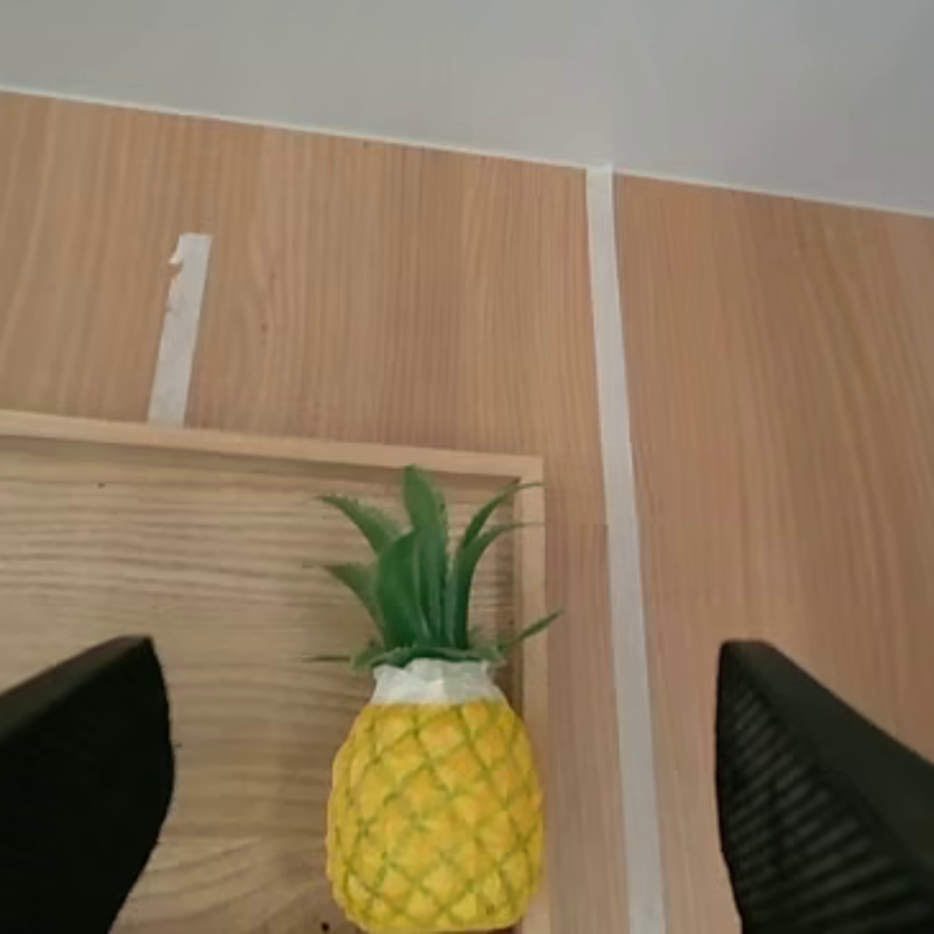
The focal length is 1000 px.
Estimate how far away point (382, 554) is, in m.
0.28
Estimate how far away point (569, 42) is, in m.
0.38
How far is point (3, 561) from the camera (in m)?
0.31
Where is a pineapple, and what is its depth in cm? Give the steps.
Location: (436, 791)
Opposite edges: (436, 489), (442, 932)
Span in the image = sqrt((442 - 436)**2 + (932 - 489)**2) = 443 px
Actual span ~ 11.7 cm
Depth = focal length * actual span / span in the image = 1000 * 11.7 / 443 = 26.4 cm
